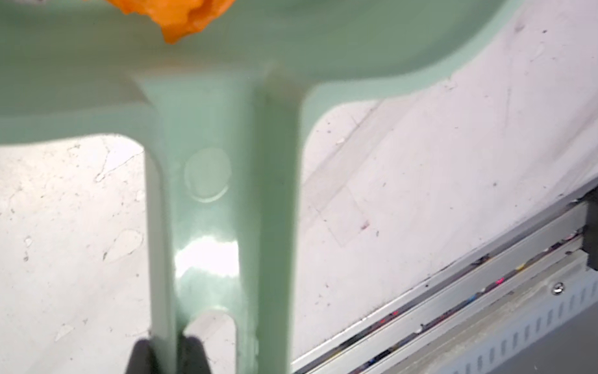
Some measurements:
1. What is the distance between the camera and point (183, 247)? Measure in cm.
8.3 centimetres.
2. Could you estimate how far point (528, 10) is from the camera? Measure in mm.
242 millimetres.
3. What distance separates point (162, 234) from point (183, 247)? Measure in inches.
0.3 inches.
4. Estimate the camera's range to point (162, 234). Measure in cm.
7.6 centimetres.
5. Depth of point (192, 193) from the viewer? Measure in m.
0.080 metres.
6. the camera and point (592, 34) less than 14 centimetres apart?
No.
